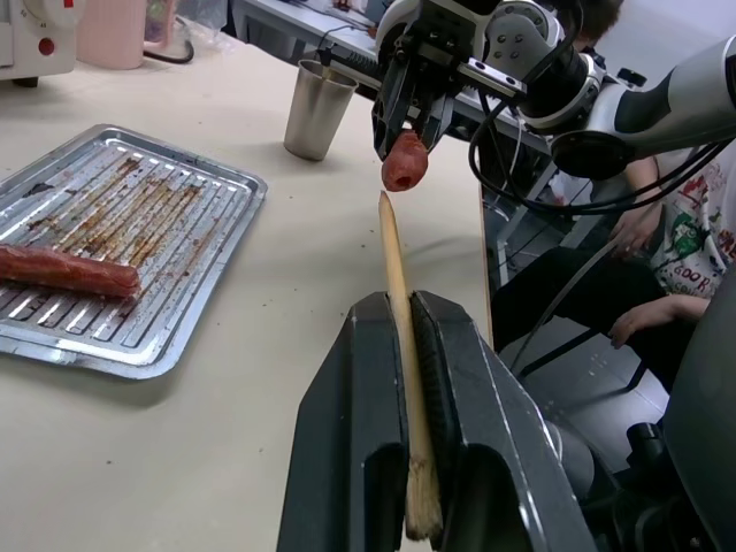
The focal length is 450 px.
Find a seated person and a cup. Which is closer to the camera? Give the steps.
Seated person: at (661, 286), depth ≈ 125.2 cm
Cup: at (317, 109), depth ≈ 43.0 cm
Comparison: 43.0 < 125.2
Closer to the camera: cup
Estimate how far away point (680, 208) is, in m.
1.218
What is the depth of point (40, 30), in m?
0.330
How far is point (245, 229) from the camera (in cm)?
31.6
